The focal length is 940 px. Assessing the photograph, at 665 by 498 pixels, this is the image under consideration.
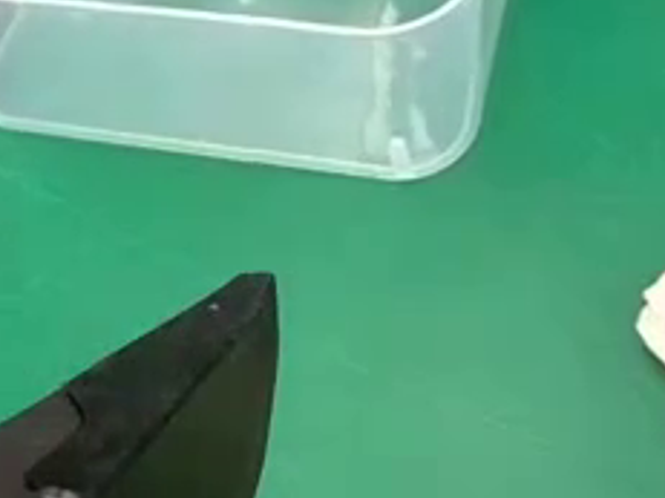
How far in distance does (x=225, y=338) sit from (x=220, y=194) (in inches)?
8.60

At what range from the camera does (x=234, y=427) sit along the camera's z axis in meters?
0.083

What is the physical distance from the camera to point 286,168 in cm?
30.0

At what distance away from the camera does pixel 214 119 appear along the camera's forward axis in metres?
0.276

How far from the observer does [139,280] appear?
0.293 meters

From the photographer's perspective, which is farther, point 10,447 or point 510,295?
point 510,295

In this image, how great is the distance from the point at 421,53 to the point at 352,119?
4.0cm

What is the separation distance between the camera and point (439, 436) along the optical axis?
0.835ft

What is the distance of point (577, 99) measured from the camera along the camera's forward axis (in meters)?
0.290

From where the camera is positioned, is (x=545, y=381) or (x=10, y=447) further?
(x=545, y=381)

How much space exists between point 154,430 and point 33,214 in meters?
0.258

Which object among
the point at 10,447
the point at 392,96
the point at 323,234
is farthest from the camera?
the point at 323,234

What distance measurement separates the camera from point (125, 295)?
0.958ft

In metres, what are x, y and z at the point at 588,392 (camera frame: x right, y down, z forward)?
(0.069, 0.038, 0.251)

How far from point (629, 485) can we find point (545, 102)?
4.70 inches

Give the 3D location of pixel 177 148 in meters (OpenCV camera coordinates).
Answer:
(-0.050, -0.033, 0.305)

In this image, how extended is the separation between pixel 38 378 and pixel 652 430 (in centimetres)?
17.5

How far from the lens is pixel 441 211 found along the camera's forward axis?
28.2 cm

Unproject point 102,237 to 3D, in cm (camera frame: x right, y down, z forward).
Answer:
(-7.2, -0.4, 30.2)

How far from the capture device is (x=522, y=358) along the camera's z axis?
259 millimetres

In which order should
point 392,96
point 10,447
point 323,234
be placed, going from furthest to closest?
point 323,234
point 392,96
point 10,447

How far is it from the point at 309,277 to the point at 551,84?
0.099 metres

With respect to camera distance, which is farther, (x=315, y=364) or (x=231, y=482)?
(x=315, y=364)
